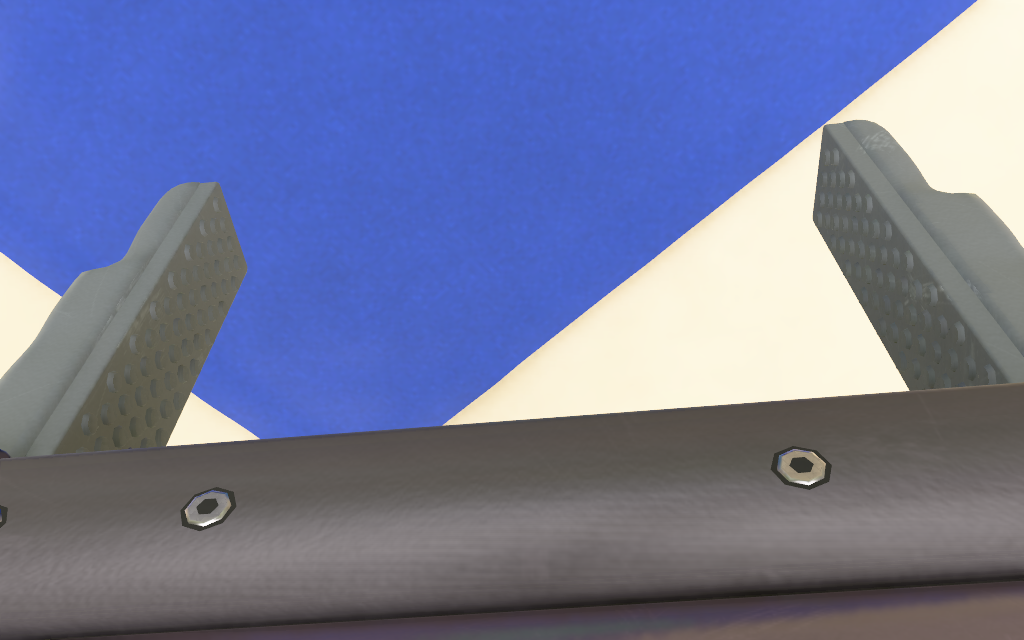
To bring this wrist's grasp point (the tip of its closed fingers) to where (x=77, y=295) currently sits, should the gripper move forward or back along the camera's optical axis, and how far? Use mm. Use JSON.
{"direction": "back", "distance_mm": 33}

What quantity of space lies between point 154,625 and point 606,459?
38mm

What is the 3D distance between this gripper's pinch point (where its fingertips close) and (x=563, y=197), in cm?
13.0

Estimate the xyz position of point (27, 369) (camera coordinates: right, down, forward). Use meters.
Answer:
(-0.065, 0.007, 0.115)

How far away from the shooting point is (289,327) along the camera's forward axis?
306mm

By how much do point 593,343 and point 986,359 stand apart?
22.4 centimetres

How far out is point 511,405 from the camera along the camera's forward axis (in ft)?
1.093

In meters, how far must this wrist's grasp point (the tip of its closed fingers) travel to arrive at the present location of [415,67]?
0.122

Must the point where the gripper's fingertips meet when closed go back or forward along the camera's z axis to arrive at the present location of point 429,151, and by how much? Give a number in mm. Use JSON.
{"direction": "forward", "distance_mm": 117}

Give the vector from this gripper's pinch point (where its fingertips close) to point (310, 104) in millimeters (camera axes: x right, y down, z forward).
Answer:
(-65, -45, 107)

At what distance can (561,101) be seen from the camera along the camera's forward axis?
10.81 inches

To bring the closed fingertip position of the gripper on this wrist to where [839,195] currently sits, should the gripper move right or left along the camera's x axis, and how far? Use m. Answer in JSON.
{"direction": "right", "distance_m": 0.055}

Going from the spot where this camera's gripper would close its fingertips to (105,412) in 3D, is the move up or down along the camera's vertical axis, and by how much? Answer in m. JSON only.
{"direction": "down", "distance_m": 0.035}

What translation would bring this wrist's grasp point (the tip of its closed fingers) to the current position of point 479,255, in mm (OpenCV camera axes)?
(-13, 0, 136)

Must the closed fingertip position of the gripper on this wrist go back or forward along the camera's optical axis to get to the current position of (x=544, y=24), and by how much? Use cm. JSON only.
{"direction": "forward", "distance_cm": 10.1}

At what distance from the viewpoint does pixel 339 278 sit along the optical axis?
11.74 inches

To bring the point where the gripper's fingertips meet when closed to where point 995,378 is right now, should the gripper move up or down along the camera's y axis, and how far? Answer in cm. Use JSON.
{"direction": "down", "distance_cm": 3.0}

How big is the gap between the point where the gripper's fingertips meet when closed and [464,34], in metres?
0.121

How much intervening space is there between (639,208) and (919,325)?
18.2cm

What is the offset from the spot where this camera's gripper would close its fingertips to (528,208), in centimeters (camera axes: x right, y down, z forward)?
(0.4, -1.5, 12.9)
